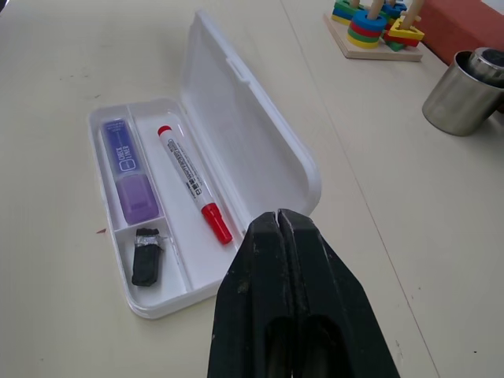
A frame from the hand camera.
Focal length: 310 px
the purple marker at column 137, row 198 width estimate - 2.5 centimetres
the red marker at column 197, row 187 distance from lens - 26.6 centimetres
the red marker at column 197, row 187 → the purple marker at column 137, row 198 length - 5.0 centimetres
